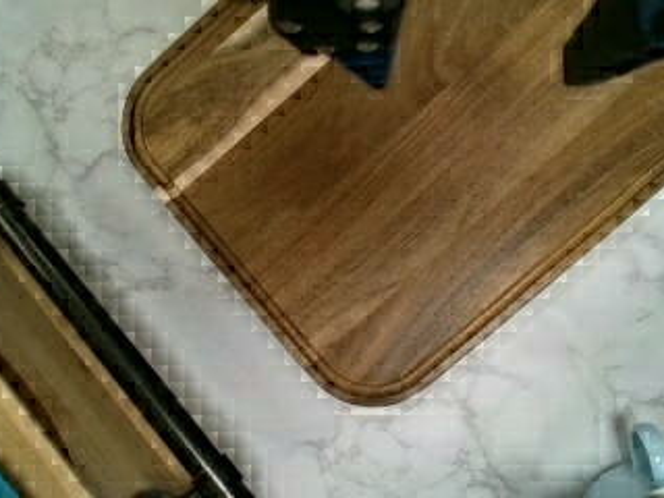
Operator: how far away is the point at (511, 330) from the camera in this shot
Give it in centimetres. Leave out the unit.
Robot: 45.4
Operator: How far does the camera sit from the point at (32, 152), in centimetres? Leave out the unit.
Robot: 51.2
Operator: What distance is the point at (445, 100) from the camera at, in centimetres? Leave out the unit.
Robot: 45.3
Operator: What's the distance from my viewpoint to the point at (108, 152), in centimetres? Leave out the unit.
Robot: 50.1
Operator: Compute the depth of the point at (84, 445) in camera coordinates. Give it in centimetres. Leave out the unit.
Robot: 39.2
